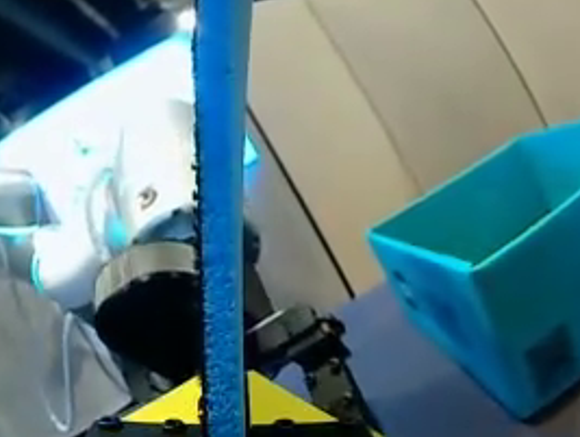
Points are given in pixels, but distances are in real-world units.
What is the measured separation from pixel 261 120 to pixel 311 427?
188.6 centimetres

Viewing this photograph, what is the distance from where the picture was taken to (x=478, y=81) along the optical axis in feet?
7.132

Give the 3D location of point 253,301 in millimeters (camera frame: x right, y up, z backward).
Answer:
(-20, -46, -250)

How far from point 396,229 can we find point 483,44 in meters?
1.956

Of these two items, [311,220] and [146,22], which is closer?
[311,220]

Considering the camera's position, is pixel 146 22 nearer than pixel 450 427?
No

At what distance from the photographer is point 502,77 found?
84.83 inches

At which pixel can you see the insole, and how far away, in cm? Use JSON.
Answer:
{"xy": [233, 105], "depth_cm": 6.3}

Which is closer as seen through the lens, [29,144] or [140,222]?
[140,222]

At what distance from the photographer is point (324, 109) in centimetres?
209.3

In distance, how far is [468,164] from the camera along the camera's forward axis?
7.328 ft

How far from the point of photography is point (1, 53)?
422.2 cm

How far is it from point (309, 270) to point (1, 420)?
1.374 meters

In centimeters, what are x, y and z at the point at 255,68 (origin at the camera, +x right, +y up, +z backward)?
(-14.4, 66.3, -195.0)

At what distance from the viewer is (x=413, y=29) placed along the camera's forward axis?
85.48 inches

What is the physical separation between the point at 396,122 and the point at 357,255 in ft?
2.376

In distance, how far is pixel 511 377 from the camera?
12.05 inches

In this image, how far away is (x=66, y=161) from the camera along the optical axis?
5.739ft
